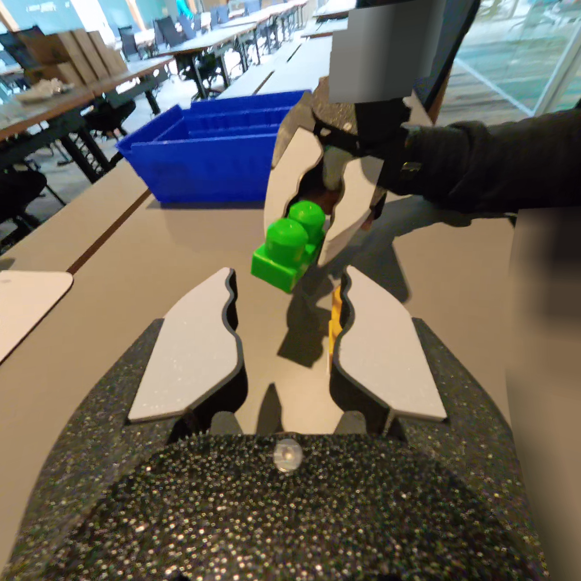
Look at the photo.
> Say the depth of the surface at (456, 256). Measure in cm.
about 28 cm
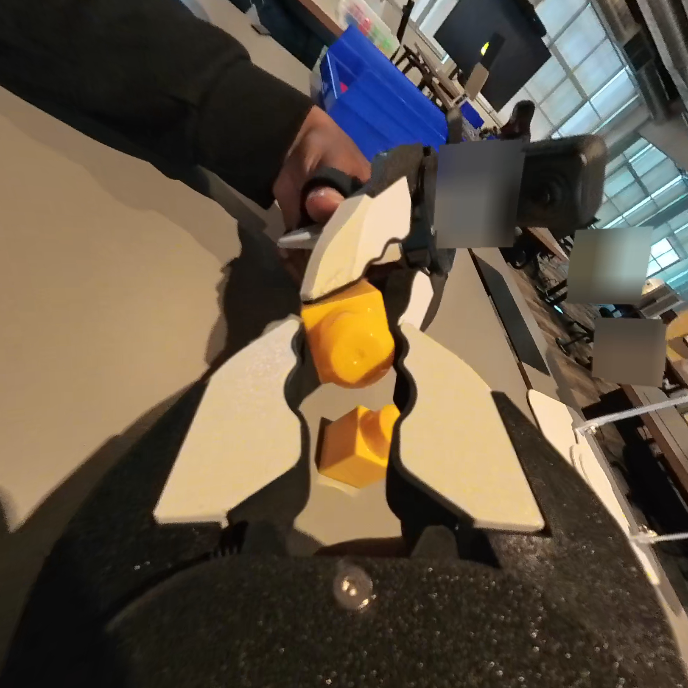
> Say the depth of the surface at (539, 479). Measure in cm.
about 7 cm
